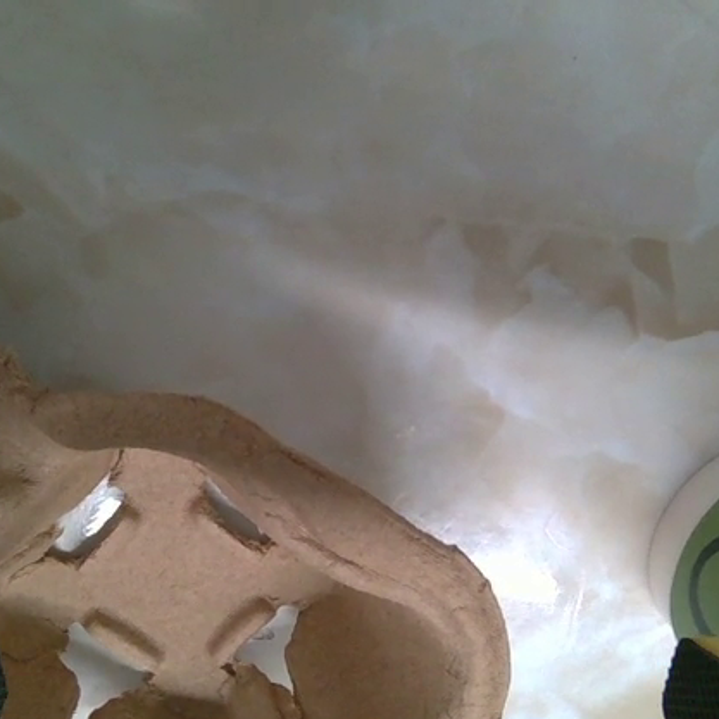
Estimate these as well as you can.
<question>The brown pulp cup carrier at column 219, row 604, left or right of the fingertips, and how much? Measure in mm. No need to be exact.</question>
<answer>left by 26</answer>
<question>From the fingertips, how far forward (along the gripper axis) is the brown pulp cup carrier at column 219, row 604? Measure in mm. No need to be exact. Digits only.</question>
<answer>50</answer>
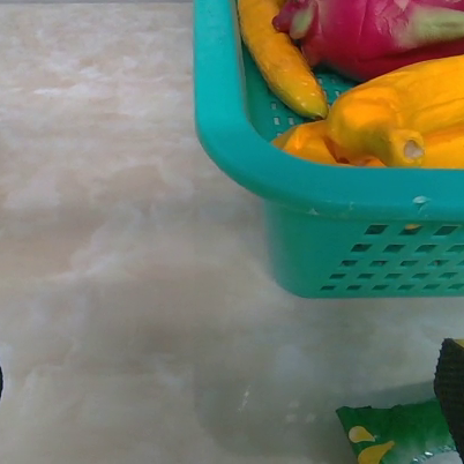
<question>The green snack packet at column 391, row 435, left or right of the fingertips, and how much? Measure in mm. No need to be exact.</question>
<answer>right by 55</answer>
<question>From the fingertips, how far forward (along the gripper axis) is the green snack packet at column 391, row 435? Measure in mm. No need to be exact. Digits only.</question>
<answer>27</answer>
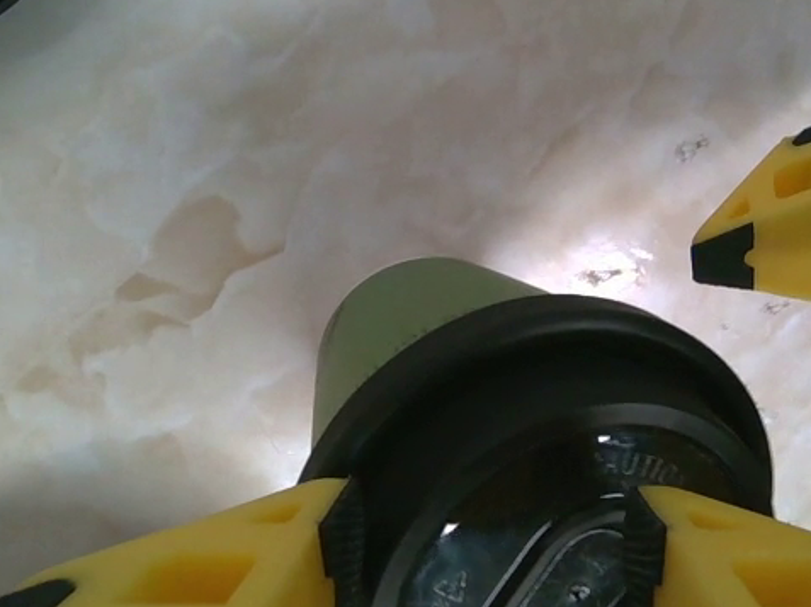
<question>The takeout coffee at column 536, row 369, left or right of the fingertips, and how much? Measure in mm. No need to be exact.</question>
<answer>right by 6</answer>
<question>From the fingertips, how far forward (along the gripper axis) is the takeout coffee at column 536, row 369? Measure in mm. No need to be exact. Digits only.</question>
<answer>13</answer>
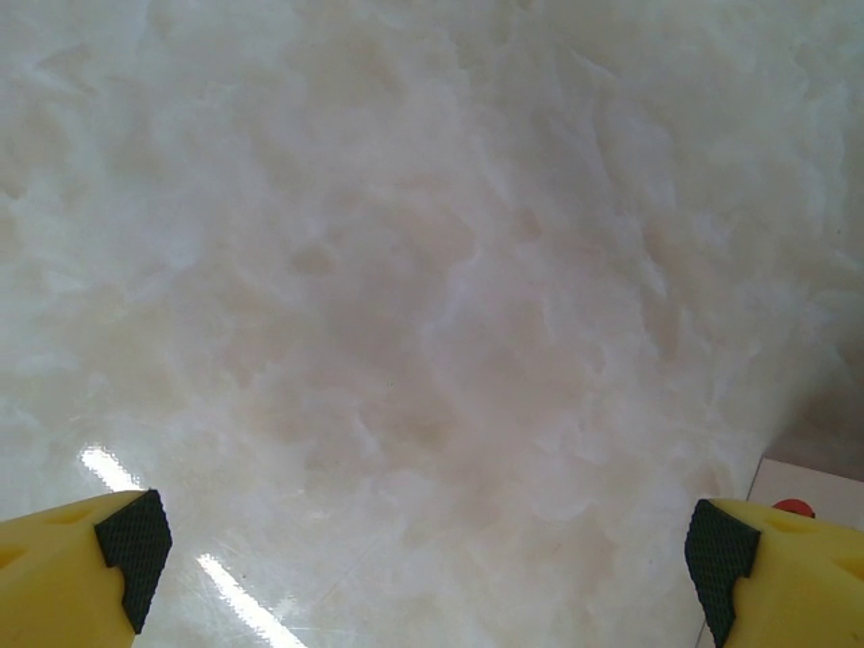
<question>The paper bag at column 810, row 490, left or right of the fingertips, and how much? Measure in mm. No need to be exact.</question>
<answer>right by 132</answer>
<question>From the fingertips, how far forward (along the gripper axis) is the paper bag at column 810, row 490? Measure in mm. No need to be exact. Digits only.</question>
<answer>69</answer>
